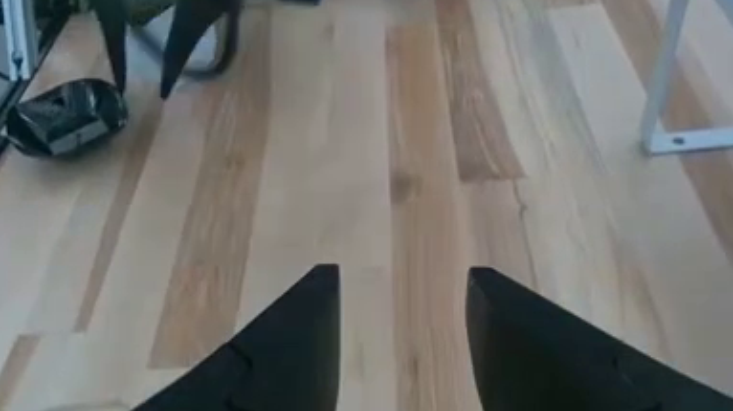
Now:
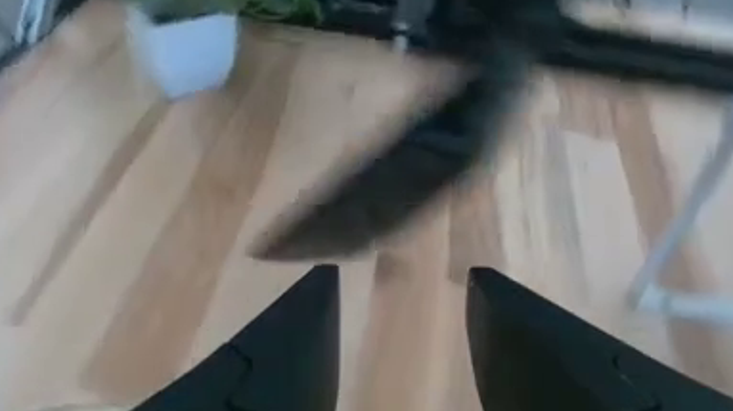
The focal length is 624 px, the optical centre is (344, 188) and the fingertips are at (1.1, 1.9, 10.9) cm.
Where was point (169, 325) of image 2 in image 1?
[215, 296]
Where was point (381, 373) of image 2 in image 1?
[415, 283]
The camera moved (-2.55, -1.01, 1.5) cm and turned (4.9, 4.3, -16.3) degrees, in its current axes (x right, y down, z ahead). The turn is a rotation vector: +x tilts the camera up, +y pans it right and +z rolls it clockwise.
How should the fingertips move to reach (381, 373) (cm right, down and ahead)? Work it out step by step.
Match in image 1: (415, 283)
Lens distortion: small
Corrected for the turn = (415, 283) rotated by (-4.9, -4.3, 16.3) degrees = (332, 347)
Parallax in x = 332 − 381 = -49 px
Pixels from centre = 332 − 344 = -12 px
Depth = (focal length × move right − pixels from centre × move ahead) / parallax = (624 × (-2.55) − (-12) × 1.5) / (-49) = (-1591.2 − (-18)) / (-49) = -1573.2 / (-49) = 32.1 cm
Right of the camera = (x − centre x) × depth / focal length = (381 − 344) × 32.1 / 624 = 1.9 cm
Down from the camera = (y − centre y) × depth / focal length = (373 − 188) × 32.1 / 624 = 9.5 cm
Offset = (right, down, depth) − fingertips = (1.9, 9.5, 32.1) − (1.1, 1.9, 10.9) = (0.8, 7.6, 21.2) cm
Would closing now pinch that exact spot? no
